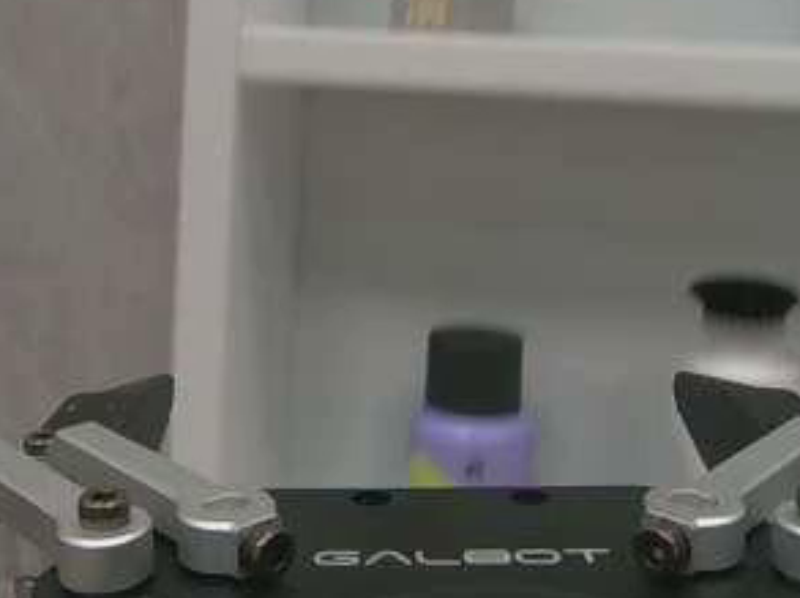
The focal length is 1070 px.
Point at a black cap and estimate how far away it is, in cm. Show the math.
Location: (470, 364)
Opposite edges: (427, 368), (519, 372)
Apparent size = √((519 − 427)² + (372 − 368)²) = 92 px
Real size ≈ 3.2 cm
Distance = focal length × real size / apparent size = 1070 × 3.2 / 92 = 37.2 cm
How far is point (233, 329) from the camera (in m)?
0.35
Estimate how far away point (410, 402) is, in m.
0.43
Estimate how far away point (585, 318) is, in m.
0.42
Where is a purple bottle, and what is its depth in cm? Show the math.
Location: (470, 427)
Opposite edges: (424, 406), (522, 406)
Apparent size = 522 − 424 = 98 px
Real size ≈ 3.4 cm
Distance = focal length × real size / apparent size = 1070 × 3.4 / 98 = 37.1 cm
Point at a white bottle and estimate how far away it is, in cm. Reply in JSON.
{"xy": [744, 309], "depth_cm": 34.2}
